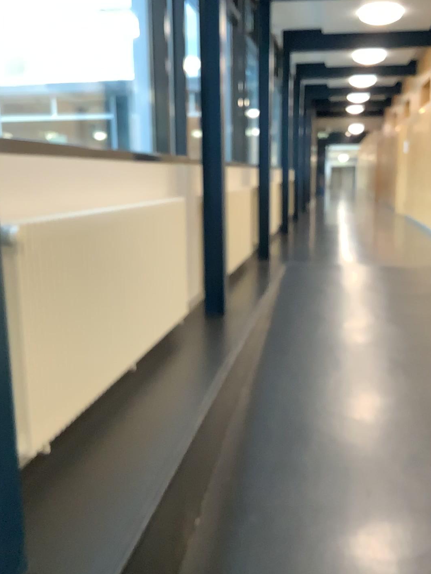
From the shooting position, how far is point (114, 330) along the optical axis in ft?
9.45

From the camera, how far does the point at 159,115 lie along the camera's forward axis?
4422mm

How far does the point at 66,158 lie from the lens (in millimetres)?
2673

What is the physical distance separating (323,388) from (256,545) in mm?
1554

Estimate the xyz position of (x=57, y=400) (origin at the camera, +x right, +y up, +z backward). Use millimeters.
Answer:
(-550, -393, -2273)

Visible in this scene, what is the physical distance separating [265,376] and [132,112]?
187 cm

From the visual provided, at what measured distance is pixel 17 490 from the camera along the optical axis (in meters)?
2.02

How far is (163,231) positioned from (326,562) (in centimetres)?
207

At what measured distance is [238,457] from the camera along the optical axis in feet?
10.2

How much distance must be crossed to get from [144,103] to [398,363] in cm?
236

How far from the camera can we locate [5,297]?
1818mm

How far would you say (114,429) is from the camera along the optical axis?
2.56 meters

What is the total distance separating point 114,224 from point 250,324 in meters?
1.80

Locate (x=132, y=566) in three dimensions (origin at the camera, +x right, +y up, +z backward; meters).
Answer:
(-0.23, -0.78, -1.82)

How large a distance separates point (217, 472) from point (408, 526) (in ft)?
2.87

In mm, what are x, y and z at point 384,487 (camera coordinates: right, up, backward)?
(728, -869, -2807)

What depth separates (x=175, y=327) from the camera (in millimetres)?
4248

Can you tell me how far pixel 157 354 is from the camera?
359cm
